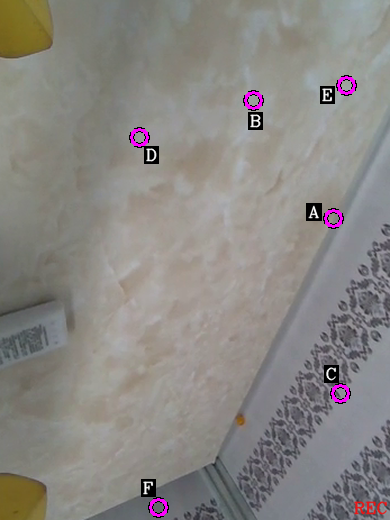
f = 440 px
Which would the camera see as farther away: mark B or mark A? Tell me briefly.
That's mark A.
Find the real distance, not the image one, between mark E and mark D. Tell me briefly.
Best guess: 201 mm.
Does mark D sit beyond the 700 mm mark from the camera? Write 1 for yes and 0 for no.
0
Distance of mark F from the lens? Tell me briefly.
Close to 805 mm.
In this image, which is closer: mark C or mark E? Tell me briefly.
Looks like mark E.
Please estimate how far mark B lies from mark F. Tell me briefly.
747 mm
